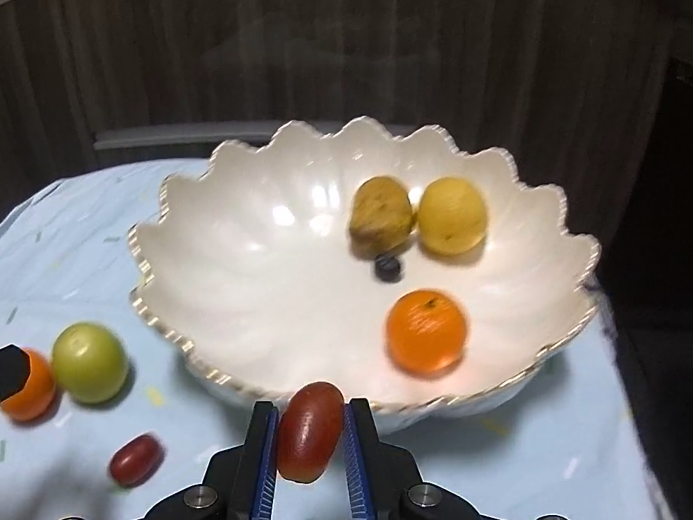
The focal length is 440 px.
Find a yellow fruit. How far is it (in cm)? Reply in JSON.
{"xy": [452, 215], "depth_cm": 28.0}
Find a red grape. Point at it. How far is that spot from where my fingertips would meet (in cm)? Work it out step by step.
Where the fingertips would meet: pixel (312, 419), depth ~ 12.9 cm
Red grape: pixel (308, 432), depth ~ 11.0 cm
Ahead = object depth - fingertip depth = 11.0 - 12.9 = -1.9 cm
Right of the fingertips ~ -0.1 cm
Down from the fingertips ~ -0.2 cm
Total distance = sqrt(ahead**2 + right**2 + down**2) = sqrt((-1.9)**2 + (-0.1)**2 + (-0.2)**2) = 1.9 cm
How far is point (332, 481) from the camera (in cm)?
20.0
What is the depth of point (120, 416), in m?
0.229
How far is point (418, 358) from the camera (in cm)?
22.5
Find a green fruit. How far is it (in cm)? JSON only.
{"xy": [88, 364], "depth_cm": 21.7}
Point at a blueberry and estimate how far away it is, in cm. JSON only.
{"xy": [388, 270], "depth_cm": 28.8}
